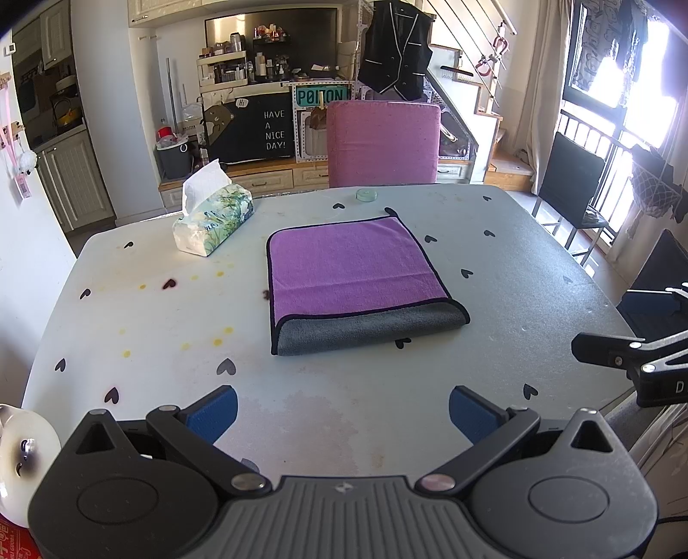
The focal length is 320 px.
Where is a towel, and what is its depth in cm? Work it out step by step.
Location: (352, 270)
Edges: (268, 290), (439, 276)
Size in the image = √((439 − 268)² + (290 − 276)²) = 172 px
Actual size ≈ 29.9 cm
Distance = focal length × actual size / size in the image = 320 × 29.9 / 172 = 55.6 cm
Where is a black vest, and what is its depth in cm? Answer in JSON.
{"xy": [395, 47], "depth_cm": 146.8}
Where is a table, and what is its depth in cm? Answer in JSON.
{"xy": [129, 326], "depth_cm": 46.4}
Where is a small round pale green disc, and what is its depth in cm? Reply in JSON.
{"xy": [366, 194], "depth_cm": 73.8}
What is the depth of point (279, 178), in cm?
210.9
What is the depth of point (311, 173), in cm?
214.5
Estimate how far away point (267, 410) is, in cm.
38.7
